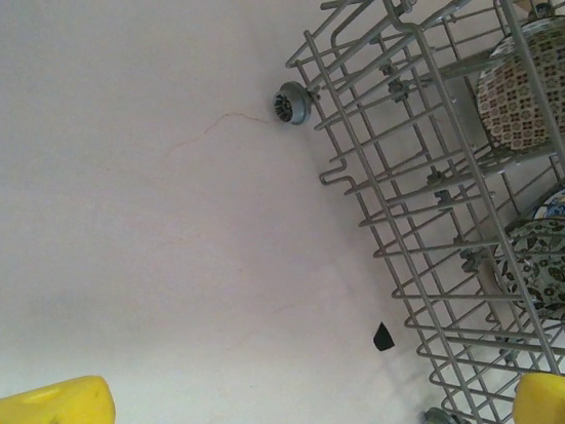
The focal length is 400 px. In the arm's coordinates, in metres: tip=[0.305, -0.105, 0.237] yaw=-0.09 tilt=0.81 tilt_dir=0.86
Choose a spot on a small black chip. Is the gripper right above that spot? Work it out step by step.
Small black chip: at (385, 336)
Where the gripper would land: (147, 347)
Offset right in the image ≈ 0.214 m
Offset up in the image ≈ 0.001 m
Image right, in the arm's axes = (cos(yaw), sin(yaw)) = (cos(-0.09), sin(-0.09)) = (0.996, -0.090)
Image up, in the arm's axes = (-sin(yaw), cos(yaw)) = (0.090, 0.996)
Move = offset right × image right + offset up × image up = 0.214 × (0.996, -0.090) + 0.001 × (0.090, 0.996) = (0.213, -0.018) m
New position = tip + move = (0.305, -0.105) + (0.213, -0.018) = (0.518, -0.123) m
Length of the move = √(0.213² + (-0.018)²) = 0.214 m
Lined up (within 0.02 m)? 0.214 ≥ 0.02, so no
